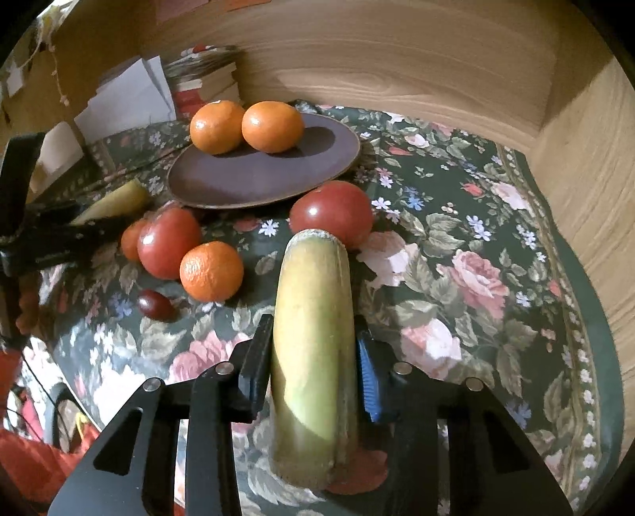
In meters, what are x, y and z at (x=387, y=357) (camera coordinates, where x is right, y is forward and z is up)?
(0.029, 0.084, -0.035)

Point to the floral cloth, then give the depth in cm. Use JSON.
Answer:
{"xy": [457, 278], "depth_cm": 14.0}

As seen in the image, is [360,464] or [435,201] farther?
[435,201]

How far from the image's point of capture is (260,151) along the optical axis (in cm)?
23.8

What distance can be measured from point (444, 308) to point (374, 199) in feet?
0.348

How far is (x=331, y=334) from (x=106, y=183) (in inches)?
14.78

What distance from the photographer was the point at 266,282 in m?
0.146

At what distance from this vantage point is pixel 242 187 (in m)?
0.202

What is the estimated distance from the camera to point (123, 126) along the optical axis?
0.953 feet

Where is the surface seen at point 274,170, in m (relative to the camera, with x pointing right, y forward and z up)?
(-0.034, 0.216, 0.087)

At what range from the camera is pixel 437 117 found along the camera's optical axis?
28.4 centimetres

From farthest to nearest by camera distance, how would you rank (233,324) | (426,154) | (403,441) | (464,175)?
(426,154), (464,175), (233,324), (403,441)

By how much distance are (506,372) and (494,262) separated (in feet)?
0.285

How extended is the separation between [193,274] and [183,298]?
3.7 centimetres

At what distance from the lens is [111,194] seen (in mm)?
166

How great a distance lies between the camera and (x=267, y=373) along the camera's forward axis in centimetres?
8.5

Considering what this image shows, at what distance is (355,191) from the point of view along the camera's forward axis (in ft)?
0.440

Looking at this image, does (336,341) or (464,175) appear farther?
(464,175)
